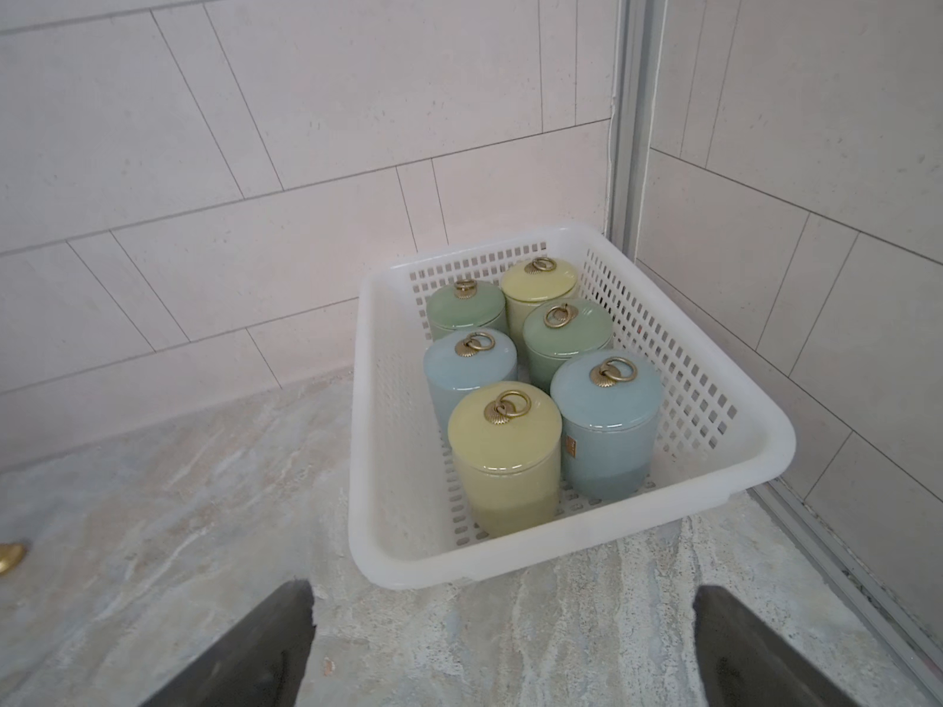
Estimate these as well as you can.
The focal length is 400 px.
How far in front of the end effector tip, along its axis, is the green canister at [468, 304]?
~12.4 in.

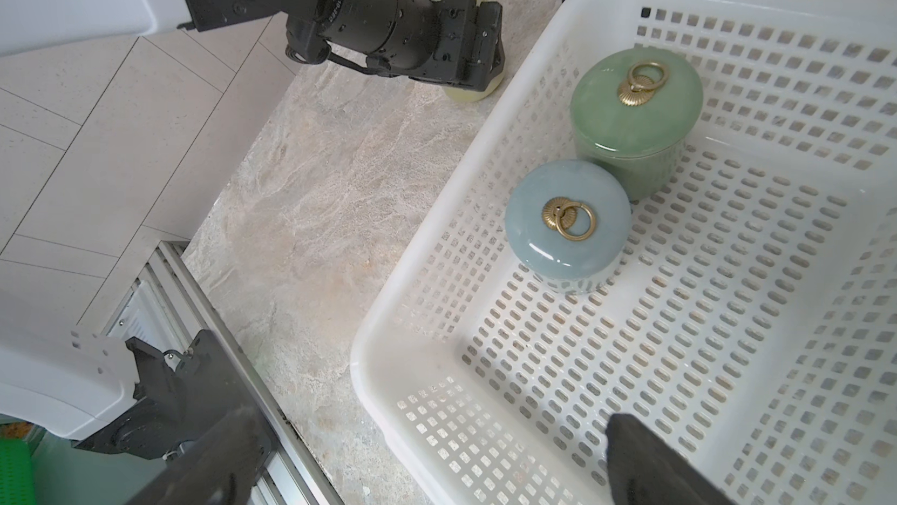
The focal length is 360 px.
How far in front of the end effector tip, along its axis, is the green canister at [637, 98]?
~7.4 in.

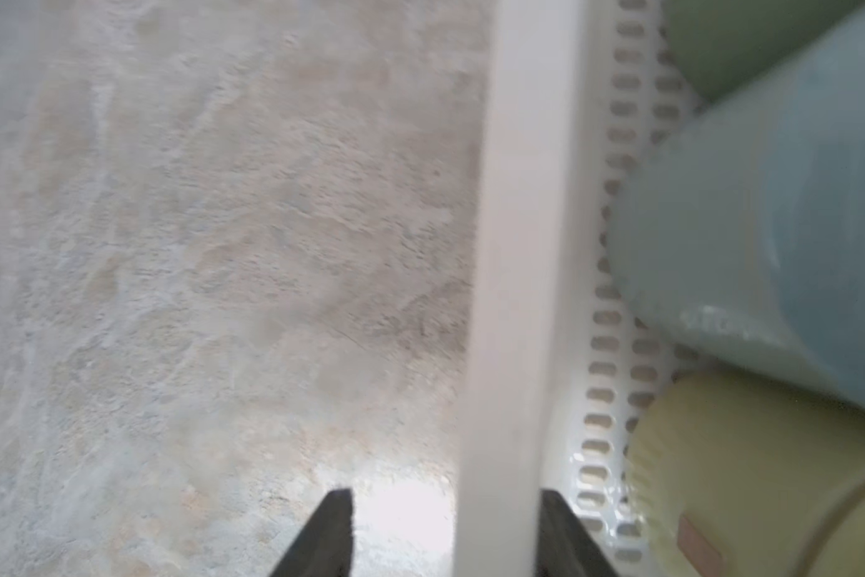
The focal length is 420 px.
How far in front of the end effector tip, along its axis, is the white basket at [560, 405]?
~1.8 in.

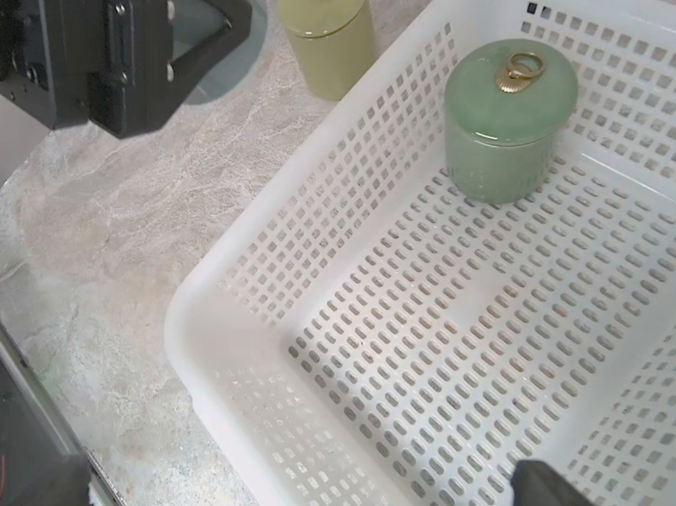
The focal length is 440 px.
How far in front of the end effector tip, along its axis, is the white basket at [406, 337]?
~8.1 in.

